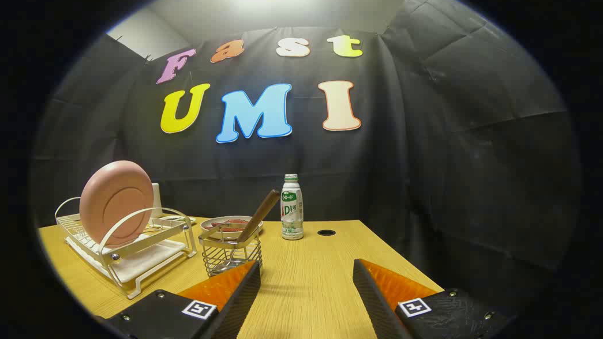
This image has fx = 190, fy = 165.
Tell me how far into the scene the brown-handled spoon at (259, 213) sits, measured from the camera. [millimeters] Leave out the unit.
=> 234
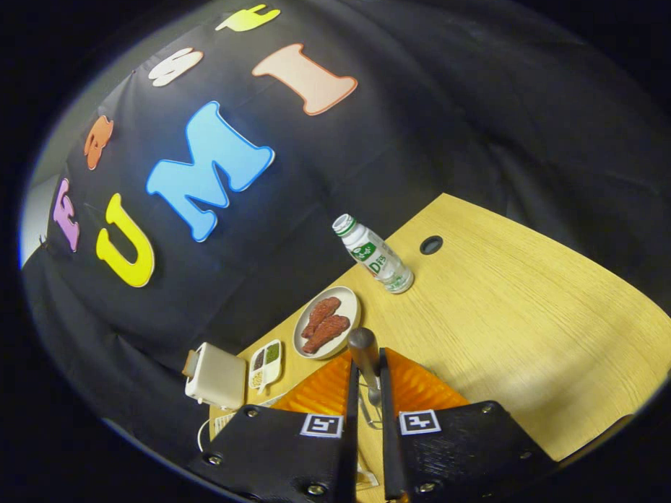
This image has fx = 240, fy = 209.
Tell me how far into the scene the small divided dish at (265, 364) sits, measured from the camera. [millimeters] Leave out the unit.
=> 586
